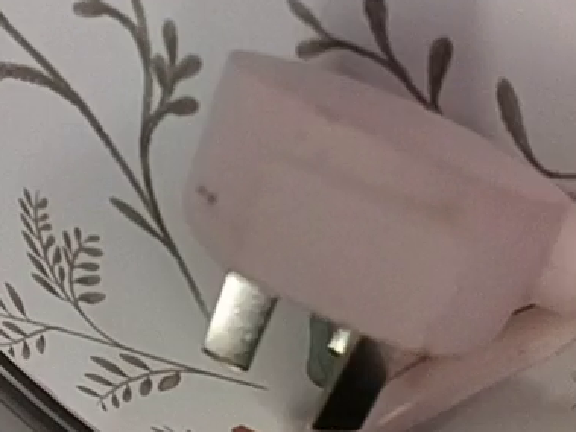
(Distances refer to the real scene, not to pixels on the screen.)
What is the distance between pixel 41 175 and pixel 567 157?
3.37 inches

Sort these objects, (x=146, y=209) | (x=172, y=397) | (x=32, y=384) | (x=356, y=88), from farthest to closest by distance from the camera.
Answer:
1. (x=32, y=384)
2. (x=172, y=397)
3. (x=146, y=209)
4. (x=356, y=88)

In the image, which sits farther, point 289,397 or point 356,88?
point 289,397

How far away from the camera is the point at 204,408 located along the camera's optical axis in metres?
0.105

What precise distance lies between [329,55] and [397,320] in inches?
1.39

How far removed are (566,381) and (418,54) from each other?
0.213ft

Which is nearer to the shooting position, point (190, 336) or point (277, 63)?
point (277, 63)

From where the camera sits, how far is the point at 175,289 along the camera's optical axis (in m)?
0.090

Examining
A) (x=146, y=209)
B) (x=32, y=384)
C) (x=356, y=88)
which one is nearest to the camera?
(x=356, y=88)

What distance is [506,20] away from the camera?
0.192 ft

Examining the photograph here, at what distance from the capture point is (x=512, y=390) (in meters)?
0.086

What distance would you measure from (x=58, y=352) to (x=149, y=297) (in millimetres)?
35

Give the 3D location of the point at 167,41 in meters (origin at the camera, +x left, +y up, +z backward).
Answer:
(0.017, 0.024, -0.070)

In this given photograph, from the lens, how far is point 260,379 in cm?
9.6

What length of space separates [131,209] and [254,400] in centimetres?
4.5

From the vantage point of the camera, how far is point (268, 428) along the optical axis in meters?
0.103

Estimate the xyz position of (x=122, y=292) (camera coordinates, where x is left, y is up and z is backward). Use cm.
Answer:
(3.1, -1.4, -9.4)

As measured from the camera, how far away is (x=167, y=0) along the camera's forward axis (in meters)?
0.067

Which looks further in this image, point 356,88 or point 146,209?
point 146,209

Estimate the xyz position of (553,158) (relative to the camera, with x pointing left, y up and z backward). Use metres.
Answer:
(-0.037, 0.008, -0.065)

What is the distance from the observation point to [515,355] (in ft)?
0.233

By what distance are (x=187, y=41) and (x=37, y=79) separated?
0.094 feet

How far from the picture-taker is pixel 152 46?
0.232 ft
